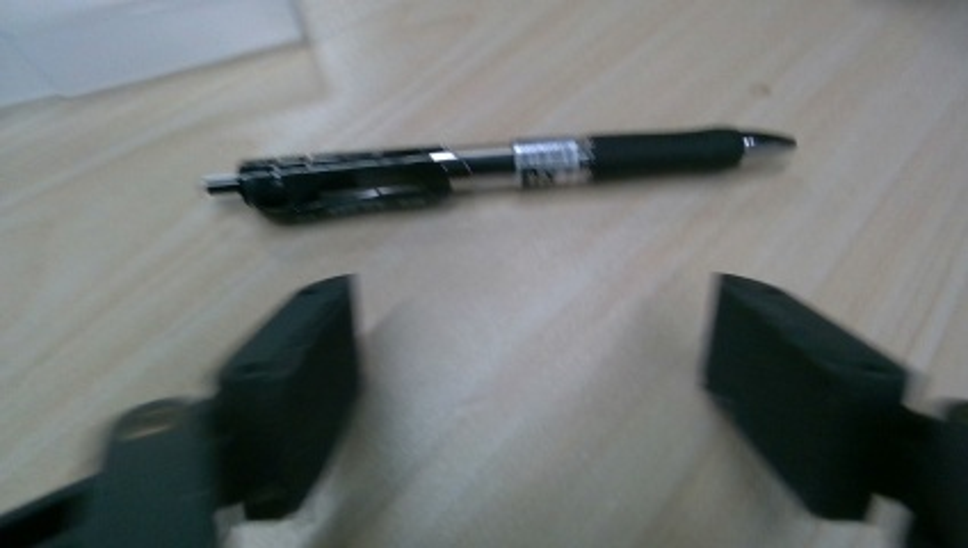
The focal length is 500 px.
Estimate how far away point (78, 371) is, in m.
0.10
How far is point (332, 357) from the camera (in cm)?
7.8
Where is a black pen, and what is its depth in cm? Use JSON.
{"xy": [343, 183], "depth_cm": 12.0}
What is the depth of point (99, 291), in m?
0.12
